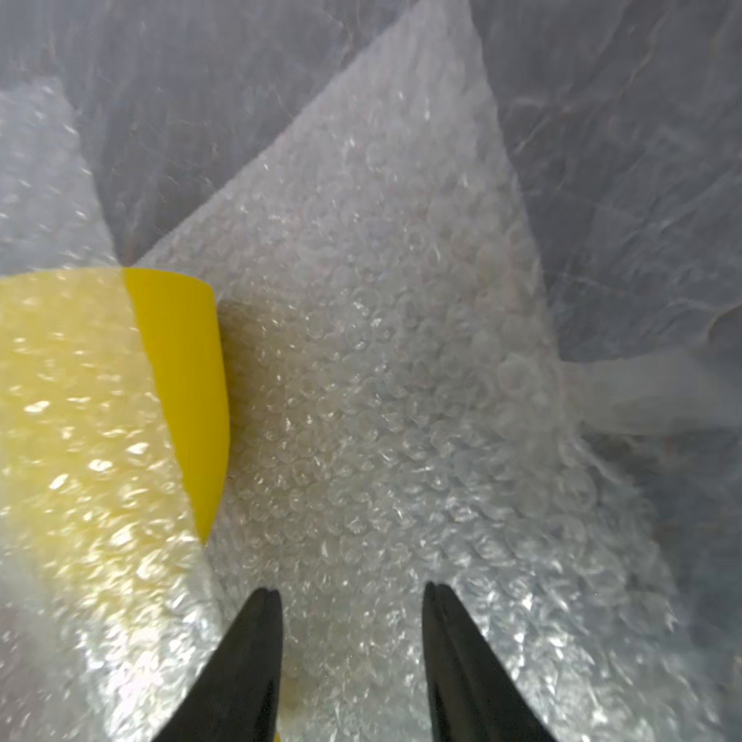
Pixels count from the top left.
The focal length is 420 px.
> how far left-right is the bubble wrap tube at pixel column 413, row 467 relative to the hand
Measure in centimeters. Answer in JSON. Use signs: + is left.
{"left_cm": -1.9}
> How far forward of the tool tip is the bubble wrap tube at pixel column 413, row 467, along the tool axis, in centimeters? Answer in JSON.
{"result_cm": 4.5}
